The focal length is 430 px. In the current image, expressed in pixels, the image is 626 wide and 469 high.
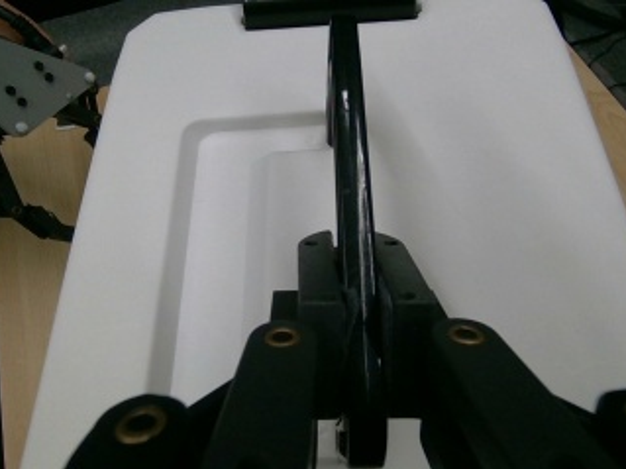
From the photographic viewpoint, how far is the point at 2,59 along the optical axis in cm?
22.7

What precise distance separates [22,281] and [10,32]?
8.57 inches

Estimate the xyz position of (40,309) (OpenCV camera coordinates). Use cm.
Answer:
(-23.1, 6.3, 35.8)

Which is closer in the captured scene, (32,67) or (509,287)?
(509,287)

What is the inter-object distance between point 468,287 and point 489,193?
0.043m

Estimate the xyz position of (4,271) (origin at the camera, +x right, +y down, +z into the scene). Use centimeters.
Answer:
(-27.2, 3.3, 37.3)

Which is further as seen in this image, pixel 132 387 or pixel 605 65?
pixel 605 65

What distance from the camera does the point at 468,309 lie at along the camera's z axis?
131mm

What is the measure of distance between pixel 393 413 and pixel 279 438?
0.113 feet

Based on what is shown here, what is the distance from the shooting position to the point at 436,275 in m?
0.140

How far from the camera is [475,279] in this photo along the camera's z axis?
0.449 ft

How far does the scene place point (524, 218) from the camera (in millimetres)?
149

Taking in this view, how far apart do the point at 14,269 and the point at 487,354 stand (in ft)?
1.392

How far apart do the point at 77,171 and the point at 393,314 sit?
0.425 m

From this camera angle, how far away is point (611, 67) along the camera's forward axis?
1296 mm

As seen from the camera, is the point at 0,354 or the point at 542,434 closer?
the point at 542,434

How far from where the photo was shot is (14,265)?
37.5cm

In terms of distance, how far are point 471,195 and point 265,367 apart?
0.123 metres

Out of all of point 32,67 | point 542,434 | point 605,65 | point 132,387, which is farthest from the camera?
point 605,65

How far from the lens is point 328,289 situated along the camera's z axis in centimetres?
8.0

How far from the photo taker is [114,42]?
1.396m

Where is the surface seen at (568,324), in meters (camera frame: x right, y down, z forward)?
(0.073, 0.026, 0.121)

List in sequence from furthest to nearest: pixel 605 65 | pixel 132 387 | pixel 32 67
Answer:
pixel 605 65 → pixel 32 67 → pixel 132 387
